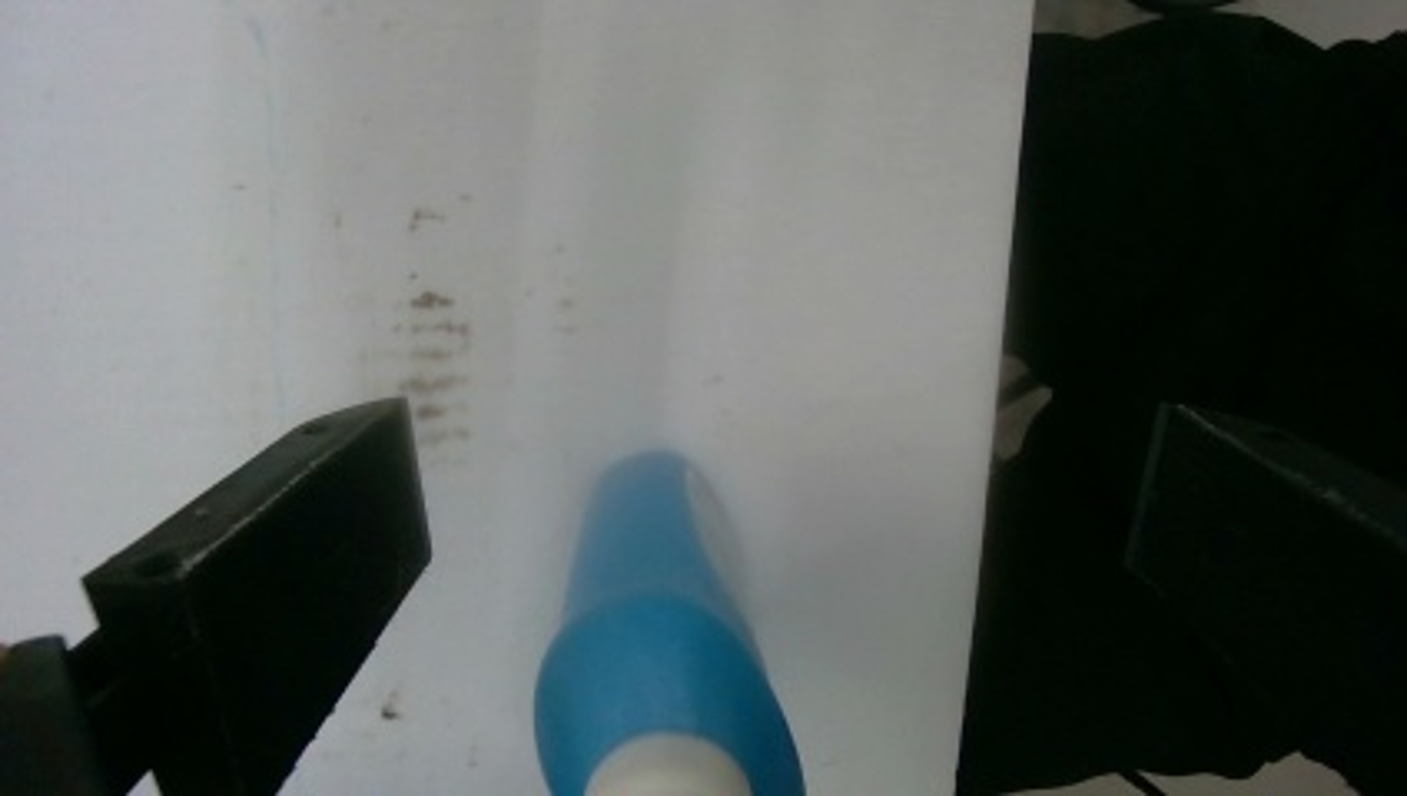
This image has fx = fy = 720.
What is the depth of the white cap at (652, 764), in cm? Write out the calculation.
Actual size ≈ 2.4 cm
Edge pixels: (602, 764), (735, 764)
Size in the image = 735 - 602 = 133 px
Depth = focal length × actual size / size in the image = 720 × 2.4 / 133 = 13.0 cm
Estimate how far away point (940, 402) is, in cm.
30.5
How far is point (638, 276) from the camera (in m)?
0.293
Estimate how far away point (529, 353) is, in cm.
29.5
